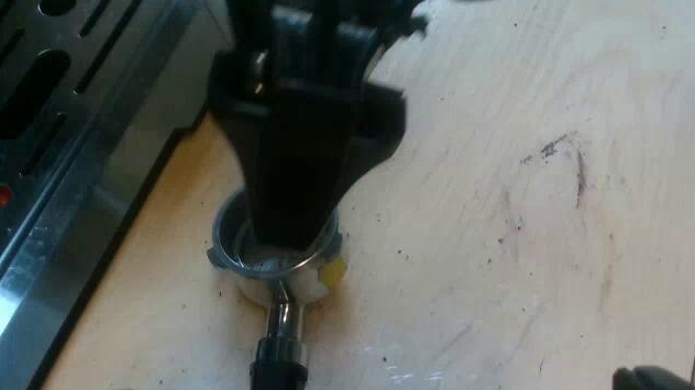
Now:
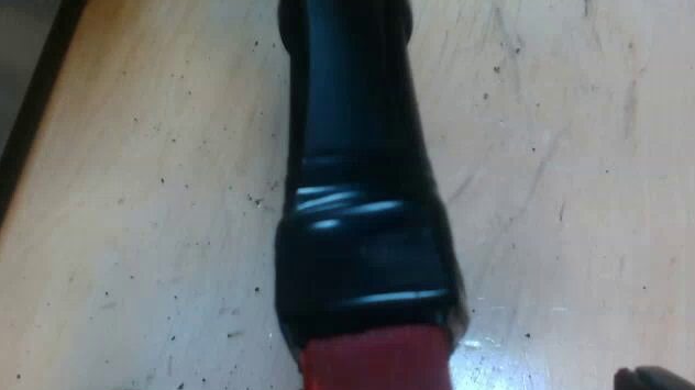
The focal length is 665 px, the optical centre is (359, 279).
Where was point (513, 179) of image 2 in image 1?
[504, 332]
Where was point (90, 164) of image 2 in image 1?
[164, 273]
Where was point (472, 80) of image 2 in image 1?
[480, 247]
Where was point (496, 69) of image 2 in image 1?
[500, 241]
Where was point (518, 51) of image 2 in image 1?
[519, 228]
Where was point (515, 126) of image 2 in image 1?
[510, 289]
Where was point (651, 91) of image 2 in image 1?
[624, 276]
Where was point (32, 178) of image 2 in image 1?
[114, 278]
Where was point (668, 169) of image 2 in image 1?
[631, 341]
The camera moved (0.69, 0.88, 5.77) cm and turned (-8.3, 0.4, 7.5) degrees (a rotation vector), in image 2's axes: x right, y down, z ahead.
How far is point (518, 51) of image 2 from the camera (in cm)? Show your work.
Same point in image 1: (519, 228)
Lens distortion: small
With the camera's turn undone = (519, 228) rotated by (8.3, -0.4, -7.5) degrees = (503, 109)
Disparity in y = 109 - 51 = 58 px
Pixels from centre = 109 - 279 = -170 px
Depth = (focal length * move down - pixels from centre * move ahead) / disparity = (665 * 0.88 - (-170) * 5.77) / 58 = (585.2 - (-980.9)) / 58 = 1566.1 / 58 = 27.0 cm
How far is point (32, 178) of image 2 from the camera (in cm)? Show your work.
Same point in image 1: (114, 278)
Lens distortion: small
With the camera's turn undone = (114, 278) rotated by (8.3, -0.4, -7.5) degrees = (103, 214)
Disparity in x = 103 - 32 = 71 px
Pixels from centre = 103 - 359 = -256 px
Depth = (focal length * move right - pixels from centre * move ahead) / disparity = (665 * 0.69 - (-256) * 5.77) / 71 = (458.85 - (-1477.12)) / 71 = 1935.97 / 71 = 27.3 cm
